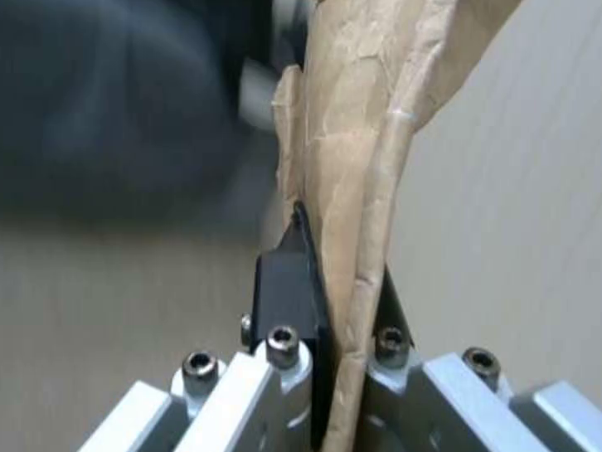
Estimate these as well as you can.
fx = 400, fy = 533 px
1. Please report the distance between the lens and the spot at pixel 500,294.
That's 640 mm.
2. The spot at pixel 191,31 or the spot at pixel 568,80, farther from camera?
I'd go with the spot at pixel 191,31.
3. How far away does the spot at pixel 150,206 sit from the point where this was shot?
I'd estimate 704 mm.
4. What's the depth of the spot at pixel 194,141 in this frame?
Roughly 715 mm.
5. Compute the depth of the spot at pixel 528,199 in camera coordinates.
Maybe 624 mm.
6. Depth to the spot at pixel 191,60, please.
Somewhere near 685 mm.
